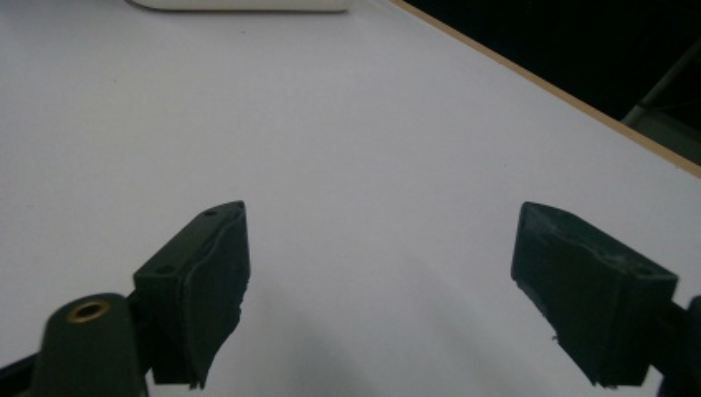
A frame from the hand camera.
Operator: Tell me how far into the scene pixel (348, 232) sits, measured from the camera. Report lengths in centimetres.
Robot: Around 17.9 cm.
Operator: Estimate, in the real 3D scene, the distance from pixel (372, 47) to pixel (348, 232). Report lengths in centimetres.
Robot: Looks like 24.9 cm.
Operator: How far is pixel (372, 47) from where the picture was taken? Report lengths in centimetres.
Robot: Its depth is about 36.0 cm.
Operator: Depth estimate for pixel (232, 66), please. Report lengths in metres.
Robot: The camera is 0.268 m from pixel (232, 66).
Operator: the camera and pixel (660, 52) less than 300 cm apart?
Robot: Yes
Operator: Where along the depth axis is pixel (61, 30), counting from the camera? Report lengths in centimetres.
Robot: Estimated at 24.9 cm.
